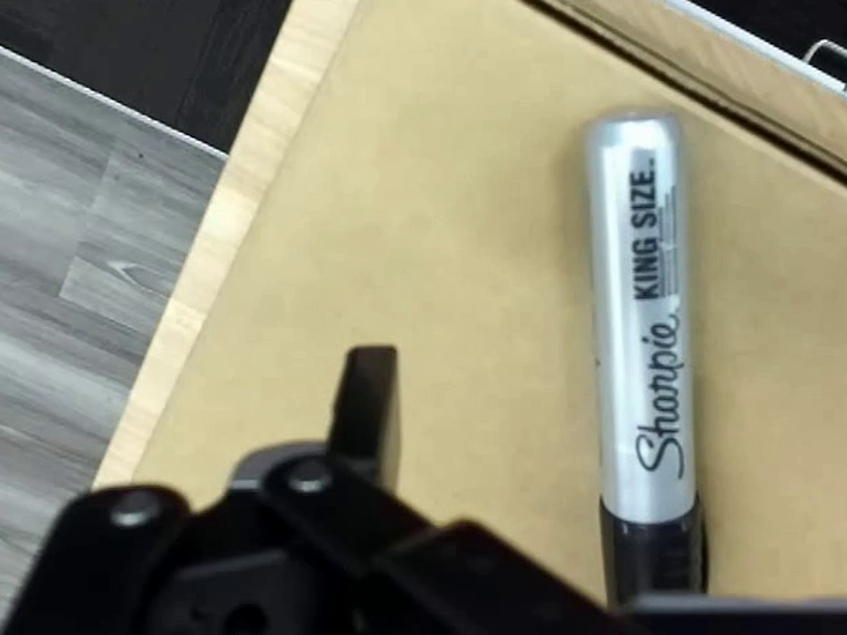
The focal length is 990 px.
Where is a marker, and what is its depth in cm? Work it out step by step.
Pixel: (654, 524)
Edges: (595, 359), (690, 354)
Size in the image = √((690 - 595)² + (359 - 354)²) = 95 px
Real size ≈ 2.0 cm
Distance from the camera = focal length · real size / size in the image = 990 · 2.0 / 95 = 20.8 cm
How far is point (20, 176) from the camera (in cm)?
122.8
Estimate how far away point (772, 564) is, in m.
0.25
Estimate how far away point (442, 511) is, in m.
0.25
